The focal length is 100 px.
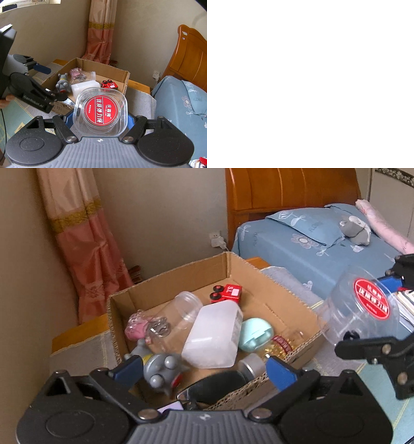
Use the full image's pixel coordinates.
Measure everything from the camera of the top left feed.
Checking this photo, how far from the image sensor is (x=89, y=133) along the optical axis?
101 mm

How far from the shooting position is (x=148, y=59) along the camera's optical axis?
40.65 inches

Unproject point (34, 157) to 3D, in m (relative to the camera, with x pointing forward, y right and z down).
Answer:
(0.033, -0.035, 0.037)

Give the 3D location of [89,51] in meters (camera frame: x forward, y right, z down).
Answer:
(0.900, -0.101, -0.363)

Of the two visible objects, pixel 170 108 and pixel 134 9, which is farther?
pixel 134 9

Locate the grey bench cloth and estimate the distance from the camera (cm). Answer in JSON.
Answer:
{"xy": [141, 103], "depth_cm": 36.7}

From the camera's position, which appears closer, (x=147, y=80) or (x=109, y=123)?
(x=109, y=123)

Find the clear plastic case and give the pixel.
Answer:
(100,112)

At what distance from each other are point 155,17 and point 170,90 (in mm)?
790

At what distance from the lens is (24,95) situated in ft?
0.354

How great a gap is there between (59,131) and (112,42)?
3.879 feet

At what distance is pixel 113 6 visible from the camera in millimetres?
589

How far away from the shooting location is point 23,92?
0.107 meters

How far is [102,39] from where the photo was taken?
31.25 inches

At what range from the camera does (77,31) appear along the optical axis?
2.265ft

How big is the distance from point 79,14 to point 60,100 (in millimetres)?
758

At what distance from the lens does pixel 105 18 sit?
63.8 cm

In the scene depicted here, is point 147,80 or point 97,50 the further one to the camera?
point 147,80

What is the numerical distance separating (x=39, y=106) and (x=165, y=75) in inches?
45.16
